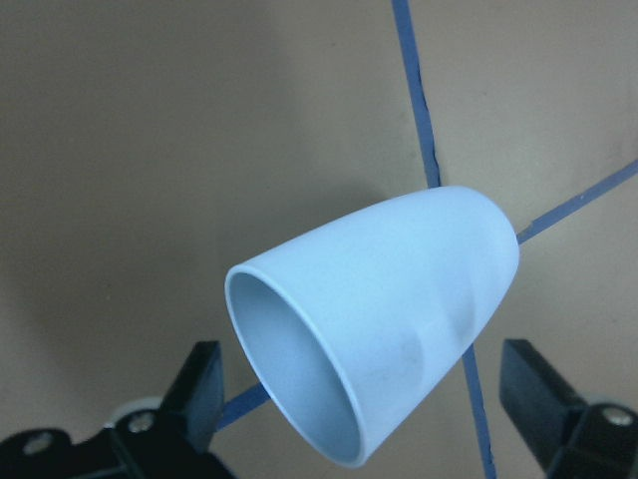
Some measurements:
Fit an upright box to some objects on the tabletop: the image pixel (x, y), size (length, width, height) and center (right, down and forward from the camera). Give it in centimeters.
1. light blue plastic cup: [347, 324], [10.6, 7.2, 8.0], [2.5, 1.9, 18.2] cm

